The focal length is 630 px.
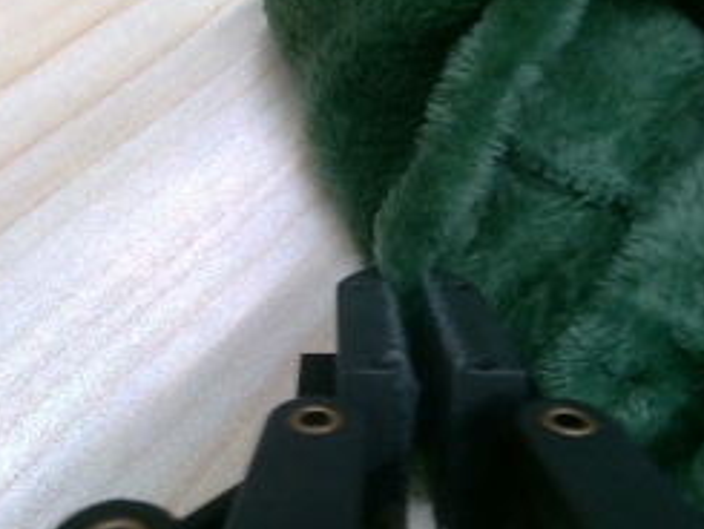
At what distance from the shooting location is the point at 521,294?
10.2cm

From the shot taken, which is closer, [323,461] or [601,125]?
[323,461]

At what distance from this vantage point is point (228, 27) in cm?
13.7

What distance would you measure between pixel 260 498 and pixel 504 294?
0.058m

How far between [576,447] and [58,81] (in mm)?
117

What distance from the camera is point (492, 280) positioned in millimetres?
104

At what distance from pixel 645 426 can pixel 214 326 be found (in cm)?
7.3

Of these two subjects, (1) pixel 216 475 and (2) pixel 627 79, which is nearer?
(1) pixel 216 475

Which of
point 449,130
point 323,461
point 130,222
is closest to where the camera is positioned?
point 323,461

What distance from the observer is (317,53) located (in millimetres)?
107

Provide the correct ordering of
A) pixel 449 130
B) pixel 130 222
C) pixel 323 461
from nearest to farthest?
pixel 323 461 → pixel 449 130 → pixel 130 222

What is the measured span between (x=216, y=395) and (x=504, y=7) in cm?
7.9

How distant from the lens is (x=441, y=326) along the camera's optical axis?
0.085 meters

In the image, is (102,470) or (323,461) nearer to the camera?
(323,461)

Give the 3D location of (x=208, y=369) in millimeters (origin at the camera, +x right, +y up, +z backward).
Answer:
(-26, -19, -111)

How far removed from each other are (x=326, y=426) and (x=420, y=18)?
0.065m

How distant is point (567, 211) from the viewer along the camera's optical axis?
111 millimetres

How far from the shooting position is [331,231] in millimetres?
114

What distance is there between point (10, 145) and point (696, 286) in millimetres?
124

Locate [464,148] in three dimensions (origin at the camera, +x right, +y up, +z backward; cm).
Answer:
(1.7, 1.8, -9.6)

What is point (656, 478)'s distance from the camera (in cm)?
6.1

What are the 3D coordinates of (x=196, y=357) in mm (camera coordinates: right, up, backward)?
(-28, -17, -112)

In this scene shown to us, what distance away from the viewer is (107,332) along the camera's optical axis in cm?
11.1
